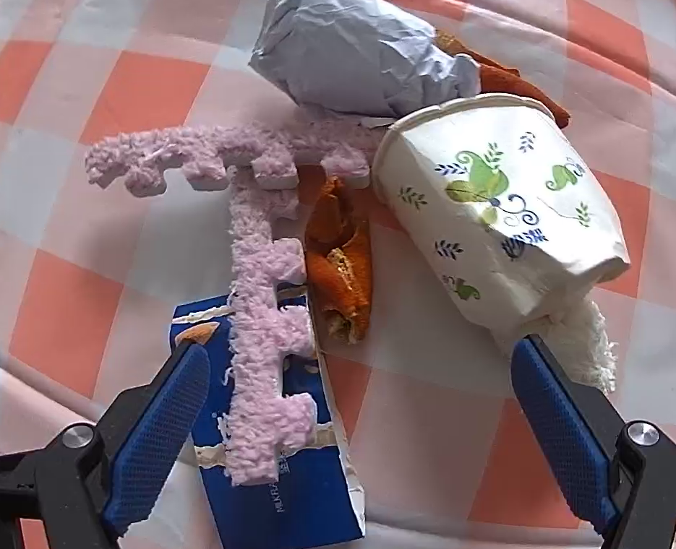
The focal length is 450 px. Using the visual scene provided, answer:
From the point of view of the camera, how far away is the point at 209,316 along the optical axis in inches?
6.60

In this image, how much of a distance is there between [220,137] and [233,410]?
4.06 inches

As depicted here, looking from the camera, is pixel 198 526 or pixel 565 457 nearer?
pixel 565 457

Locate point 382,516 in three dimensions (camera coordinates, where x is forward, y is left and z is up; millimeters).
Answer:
(164, -17, -101)

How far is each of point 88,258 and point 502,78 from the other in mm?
200

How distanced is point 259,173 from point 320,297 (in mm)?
53

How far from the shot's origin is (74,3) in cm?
20.3

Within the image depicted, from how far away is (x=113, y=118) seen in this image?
19.2 cm

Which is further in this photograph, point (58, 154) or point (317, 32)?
point (58, 154)

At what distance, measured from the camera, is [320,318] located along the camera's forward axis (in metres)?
0.177

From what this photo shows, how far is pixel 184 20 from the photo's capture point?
196 mm

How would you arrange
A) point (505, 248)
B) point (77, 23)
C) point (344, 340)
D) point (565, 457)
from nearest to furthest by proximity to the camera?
point (565, 457), point (505, 248), point (344, 340), point (77, 23)

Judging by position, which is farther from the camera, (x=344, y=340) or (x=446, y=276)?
(x=344, y=340)

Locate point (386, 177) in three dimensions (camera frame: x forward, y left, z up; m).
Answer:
(0.160, -0.018, 0.035)

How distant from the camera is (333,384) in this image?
0.173 m

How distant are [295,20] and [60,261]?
0.496 ft

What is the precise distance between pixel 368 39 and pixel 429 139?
4.4 cm

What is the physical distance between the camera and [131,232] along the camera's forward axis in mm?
183

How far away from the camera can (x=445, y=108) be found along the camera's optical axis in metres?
0.148

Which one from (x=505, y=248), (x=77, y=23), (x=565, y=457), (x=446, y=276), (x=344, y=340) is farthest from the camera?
(x=77, y=23)

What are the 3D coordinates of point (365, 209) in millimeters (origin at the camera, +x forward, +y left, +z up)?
(181, -11, 26)

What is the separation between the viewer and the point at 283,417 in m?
0.131

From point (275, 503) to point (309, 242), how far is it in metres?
0.101
